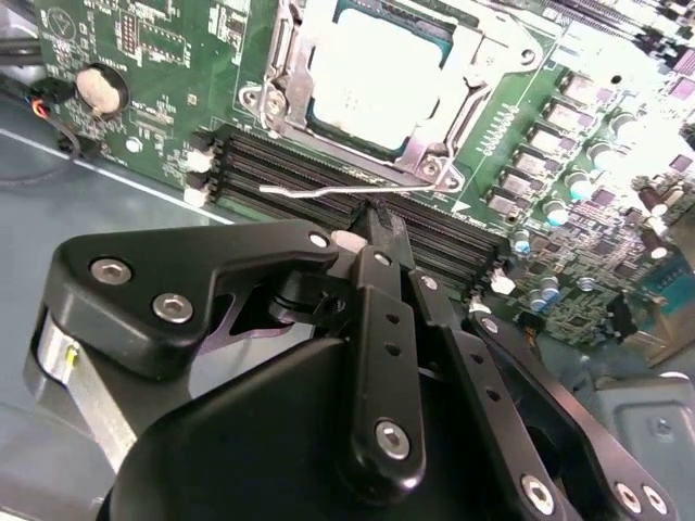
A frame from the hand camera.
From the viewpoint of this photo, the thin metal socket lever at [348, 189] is 7.9 inches away.
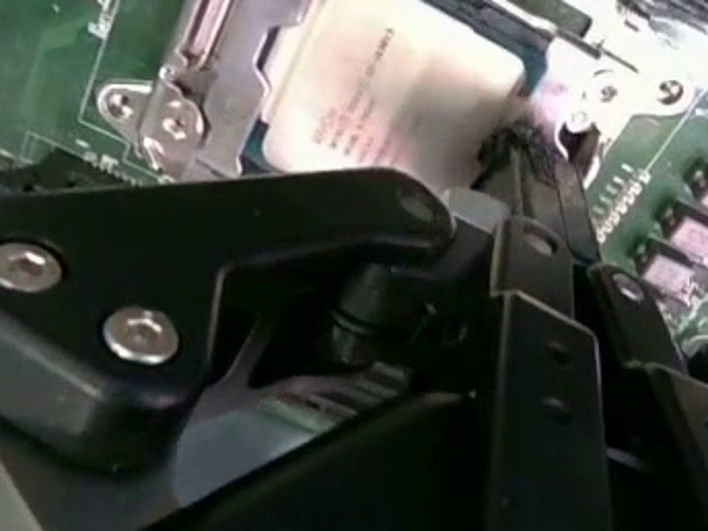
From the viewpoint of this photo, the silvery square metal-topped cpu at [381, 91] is 6.1 inches away.
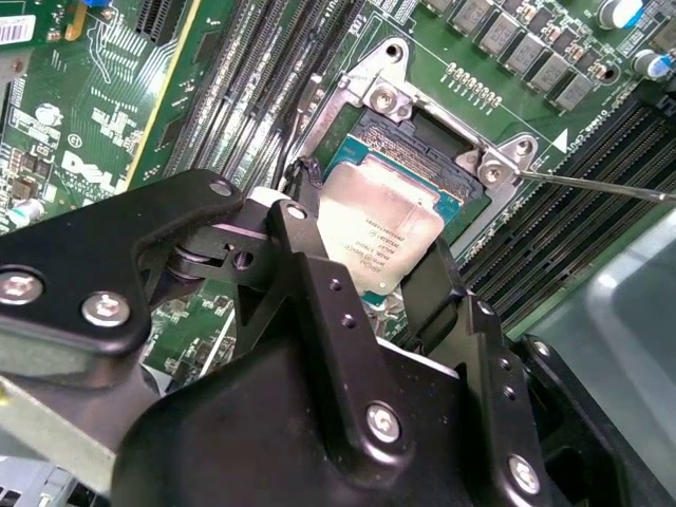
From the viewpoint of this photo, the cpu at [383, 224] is 5.7 inches away.
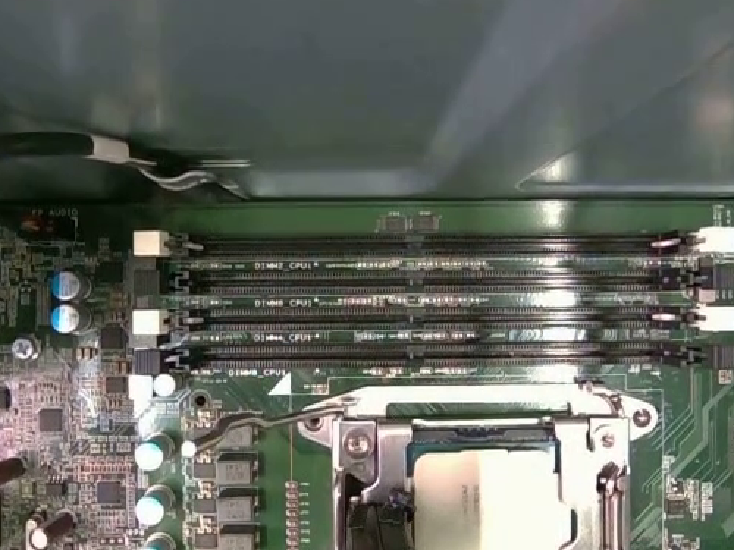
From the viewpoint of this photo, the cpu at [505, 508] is 6.3 inches away.
